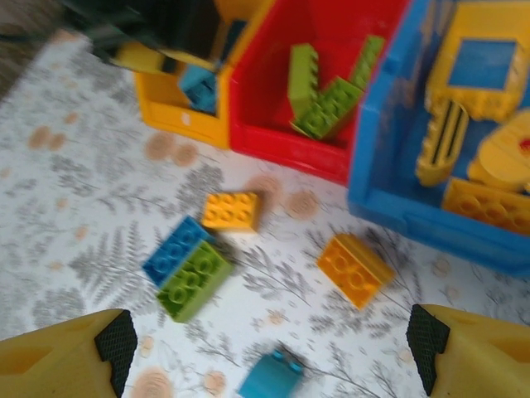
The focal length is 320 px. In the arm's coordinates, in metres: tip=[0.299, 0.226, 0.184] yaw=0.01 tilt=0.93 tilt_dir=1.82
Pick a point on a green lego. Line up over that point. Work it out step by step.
Green lego: at (185, 293)
Going straight down, the gripper lands at: (339, 342)
Error right in the picture: about -0.120 m
Error up in the picture: about 0.040 m
Picture right, in the arm's axes = (cos(yaw), sin(yaw)) = (cos(0.01), sin(0.01)) = (1.000, 0.010)
Picture up, in the arm's axes = (-sin(yaw), cos(yaw)) = (-0.010, 1.000)
Move = error right * picture right + error up * picture up = -0.120 * (1.000, 0.010) + 0.040 * (-0.010, 1.000) = (-0.120, 0.039) m
New position = tip + move = (0.299, 0.226) + (-0.120, 0.039) = (0.179, 0.265) m
Distance to move = sqrt((-0.120)^2 + 0.039^2) = 0.126 m
Already lined up (within 0.02 m)? 0.126 >= 0.02, so no
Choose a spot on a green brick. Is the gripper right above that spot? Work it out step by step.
Green brick: at (326, 115)
Going straight down, the gripper lands at: (339, 342)
Error right in the picture: about 0.013 m (measured parallel to the ground, though from here the point appears left of the landing spot)
Error up in the picture: about 0.185 m
Picture right, in the arm's axes = (cos(yaw), sin(yaw)) = (cos(0.01), sin(0.01)) = (1.000, 0.010)
Picture up, in the arm's axes = (-sin(yaw), cos(yaw)) = (-0.010, 1.000)
Move = error right * picture right + error up * picture up = 0.013 * (1.000, 0.010) + 0.185 * (-0.010, 1.000) = (0.011, 0.185) m
New position = tip + move = (0.299, 0.226) + (0.011, 0.185) = (0.310, 0.411) m
Distance to move = sqrt(0.011^2 + 0.185^2) = 0.185 m
Lined up (within 0.02 m)? 0.185 >= 0.02, so no
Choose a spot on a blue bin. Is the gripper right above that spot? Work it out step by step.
Blue bin: at (387, 195)
Going straight down, the gripper lands at: (339, 342)
Error right in the picture: about 0.047 m
Error up in the picture: about 0.086 m
Picture right, in the arm's axes = (cos(yaw), sin(yaw)) = (cos(0.01), sin(0.01)) = (1.000, 0.010)
Picture up, in the arm's axes = (-sin(yaw), cos(yaw)) = (-0.010, 1.000)
Move = error right * picture right + error up * picture up = 0.047 * (1.000, 0.010) + 0.086 * (-0.010, 1.000) = (0.046, 0.086) m
New position = tip + move = (0.299, 0.226) + (0.046, 0.086) = (0.345, 0.312) m
Distance to move = sqrt(0.046^2 + 0.086^2) = 0.098 m
Lined up (within 0.02 m)? 0.098 >= 0.02, so no
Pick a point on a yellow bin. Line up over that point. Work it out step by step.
Yellow bin: at (164, 105)
Going straight down, the gripper lands at: (339, 342)
Error right in the picture: about -0.146 m
Error up in the picture: about 0.223 m
Picture right, in the arm's axes = (cos(yaw), sin(yaw)) = (cos(0.01), sin(0.01)) = (1.000, 0.010)
Picture up, in the arm's axes = (-sin(yaw), cos(yaw)) = (-0.010, 1.000)
Move = error right * picture right + error up * picture up = -0.146 * (1.000, 0.010) + 0.223 * (-0.010, 1.000) = (-0.148, 0.222) m
New position = tip + move = (0.299, 0.226) + (-0.148, 0.222) = (0.151, 0.448) m
Distance to move = sqrt((-0.148)^2 + 0.222^2) = 0.267 m
Already lined up (within 0.02 m)? 0.267 >= 0.02, so no
